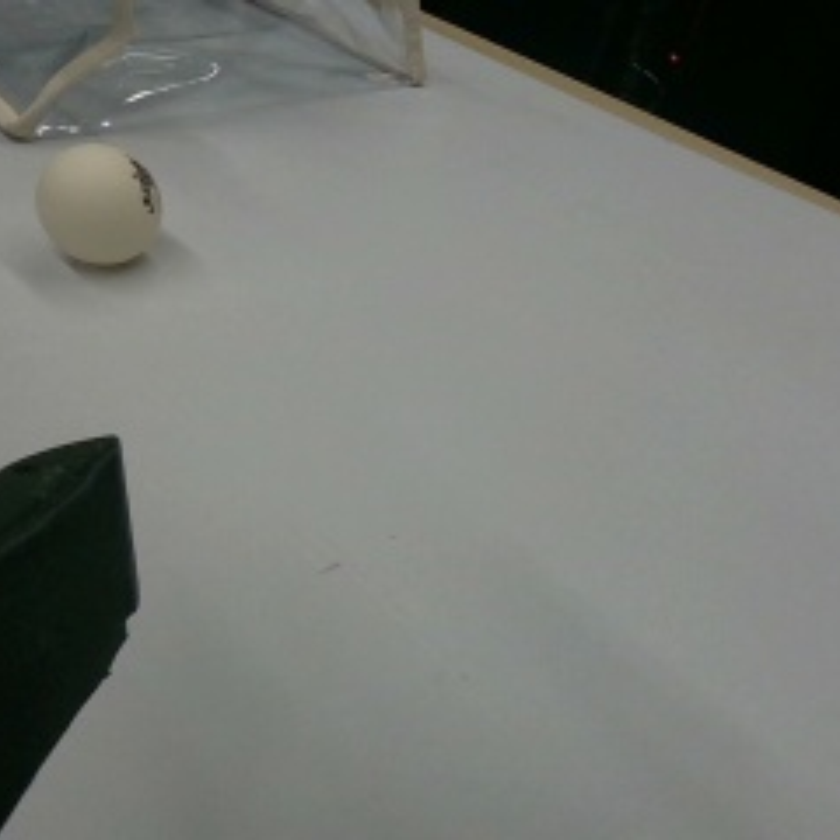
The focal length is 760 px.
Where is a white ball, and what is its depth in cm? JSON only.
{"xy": [99, 211], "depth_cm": 24.4}
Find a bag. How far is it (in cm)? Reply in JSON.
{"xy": [19, 54], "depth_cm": 39.6}
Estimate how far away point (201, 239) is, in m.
0.29
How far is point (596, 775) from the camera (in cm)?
16.3
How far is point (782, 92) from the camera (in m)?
1.57
